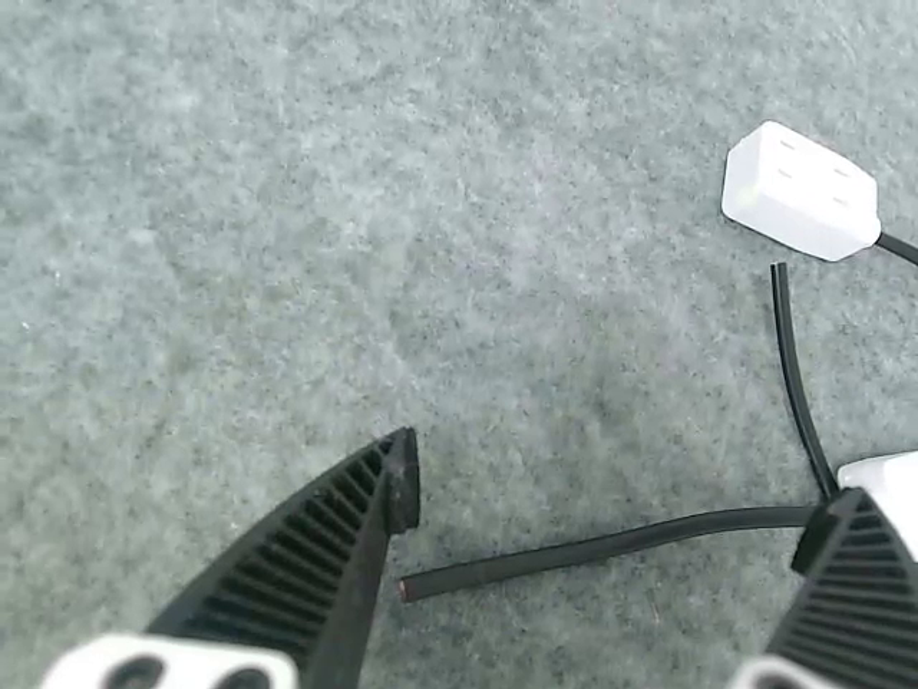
Q: To pick up the white outlet near 801,190, how wide is it across?
A: roughly 0.034 m
Q: What is the true length of the white outlet near 801,190, not its size in pixels?
A: Roughly 0.055 m.
Q: Range to the white outlet near 801,190?
A: Approximately 0.207 m.
